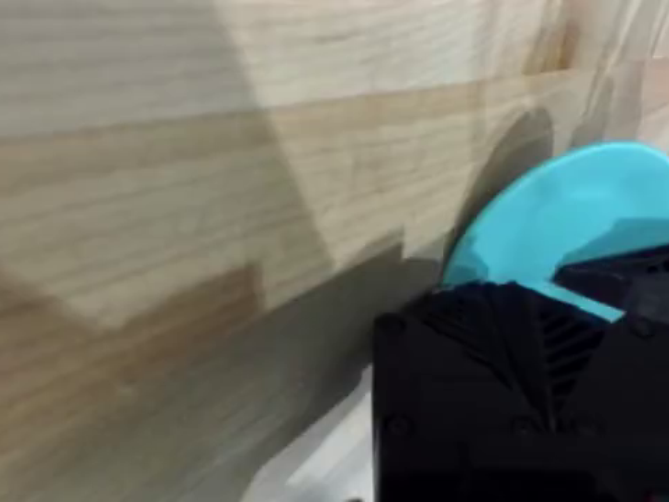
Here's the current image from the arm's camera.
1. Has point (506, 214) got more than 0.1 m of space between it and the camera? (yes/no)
yes
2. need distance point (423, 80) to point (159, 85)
0.073 m
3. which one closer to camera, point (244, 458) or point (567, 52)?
point (244, 458)
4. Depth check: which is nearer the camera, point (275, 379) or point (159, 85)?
point (159, 85)
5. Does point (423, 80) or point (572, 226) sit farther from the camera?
point (572, 226)
